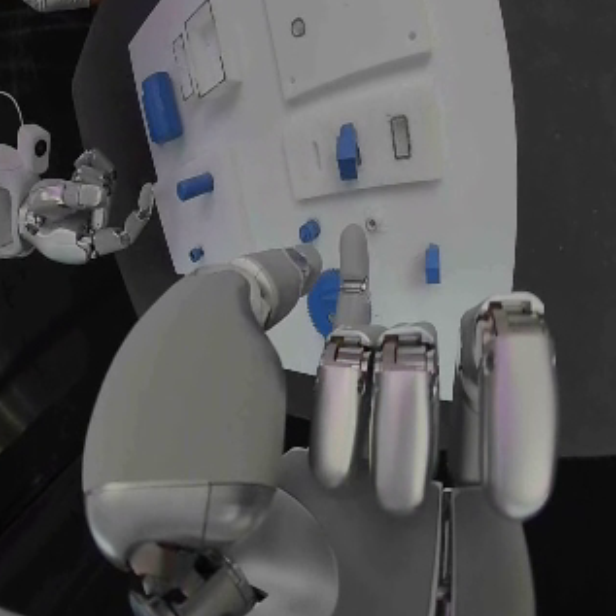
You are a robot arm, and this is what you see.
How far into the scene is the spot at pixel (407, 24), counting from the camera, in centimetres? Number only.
12.6
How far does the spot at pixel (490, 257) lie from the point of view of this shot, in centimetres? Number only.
16.7
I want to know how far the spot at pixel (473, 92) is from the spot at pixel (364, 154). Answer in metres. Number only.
0.084
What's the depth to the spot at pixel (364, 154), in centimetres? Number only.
17.6
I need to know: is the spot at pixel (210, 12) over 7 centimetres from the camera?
yes
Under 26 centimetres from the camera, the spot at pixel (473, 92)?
yes
